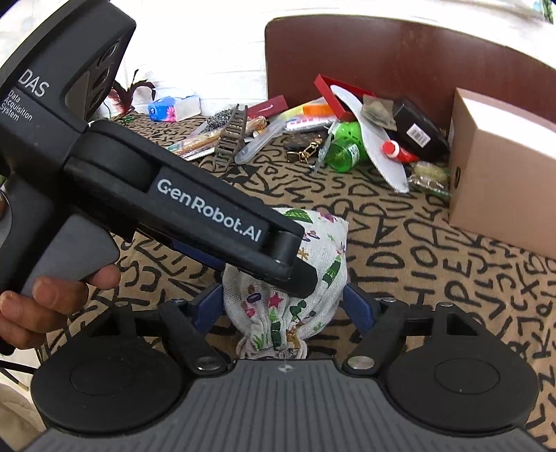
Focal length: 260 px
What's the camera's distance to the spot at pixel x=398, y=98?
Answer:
about 16.4 inches
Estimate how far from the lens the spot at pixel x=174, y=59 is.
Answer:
about 24.9 inches
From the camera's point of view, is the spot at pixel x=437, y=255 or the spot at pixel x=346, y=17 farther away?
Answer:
the spot at pixel x=346, y=17
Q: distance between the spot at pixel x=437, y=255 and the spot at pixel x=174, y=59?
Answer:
about 33.0 inches
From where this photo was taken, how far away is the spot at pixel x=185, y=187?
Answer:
about 2.9 inches
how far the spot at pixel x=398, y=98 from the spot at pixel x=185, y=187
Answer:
about 18.8 inches
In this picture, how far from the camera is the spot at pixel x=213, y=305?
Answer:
about 4.4 inches
